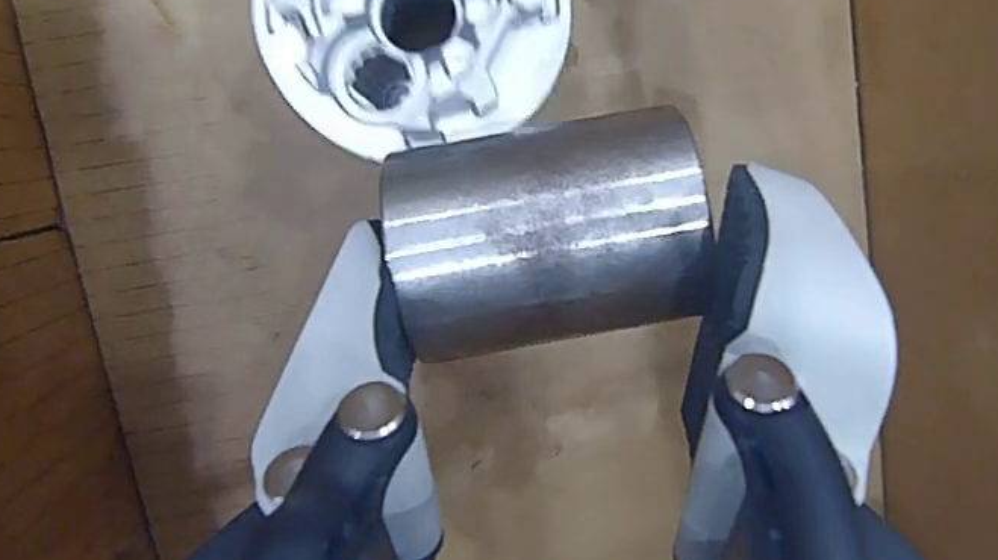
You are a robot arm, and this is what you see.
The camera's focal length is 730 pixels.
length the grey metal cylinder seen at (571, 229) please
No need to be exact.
about 5 cm
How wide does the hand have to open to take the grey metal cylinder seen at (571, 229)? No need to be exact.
about 3 cm
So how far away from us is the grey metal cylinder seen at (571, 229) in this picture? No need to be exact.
about 11 cm
